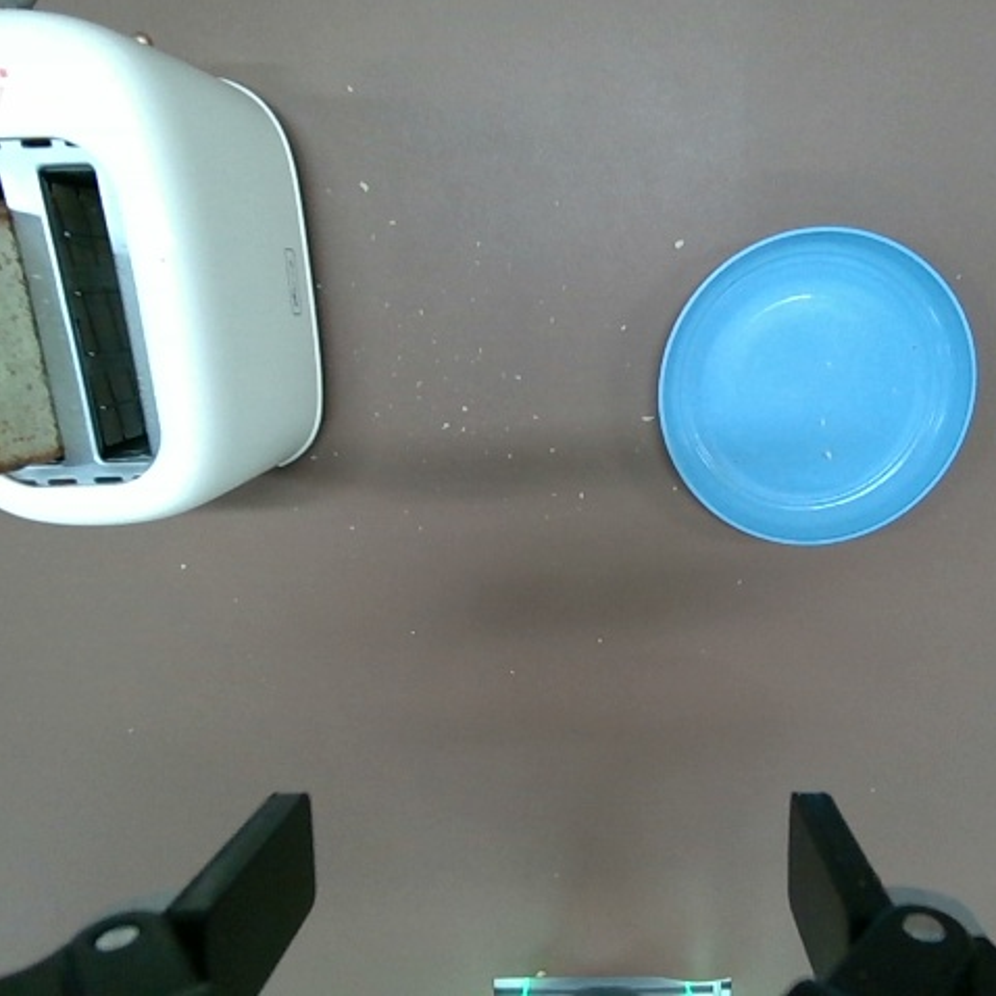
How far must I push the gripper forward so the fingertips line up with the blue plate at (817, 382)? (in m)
0.366 metres
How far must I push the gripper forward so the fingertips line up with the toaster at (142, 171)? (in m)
0.195 metres
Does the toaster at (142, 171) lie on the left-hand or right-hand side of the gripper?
left
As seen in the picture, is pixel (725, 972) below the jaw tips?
yes
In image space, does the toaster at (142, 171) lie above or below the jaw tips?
above
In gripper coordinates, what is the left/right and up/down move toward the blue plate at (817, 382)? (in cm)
right: 14.6 centimetres, up: 11.0 centimetres
